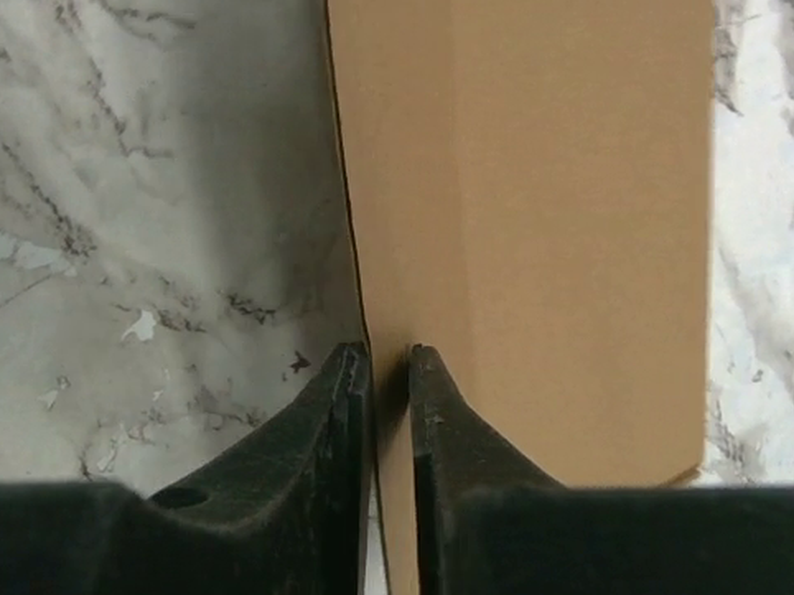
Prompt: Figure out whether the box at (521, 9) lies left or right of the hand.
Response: right

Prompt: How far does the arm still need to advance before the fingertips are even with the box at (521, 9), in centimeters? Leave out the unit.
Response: 8.0

